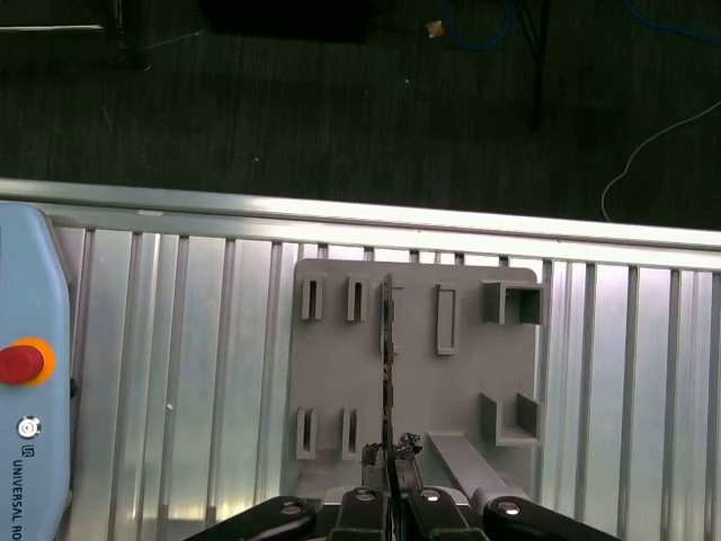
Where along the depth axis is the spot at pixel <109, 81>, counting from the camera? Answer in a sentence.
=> Its depth is about 46.1 in.
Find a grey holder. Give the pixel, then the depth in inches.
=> <339, 384>, 14.7 in
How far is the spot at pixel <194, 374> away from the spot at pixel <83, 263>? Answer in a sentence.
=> My estimate is 5.2 in.
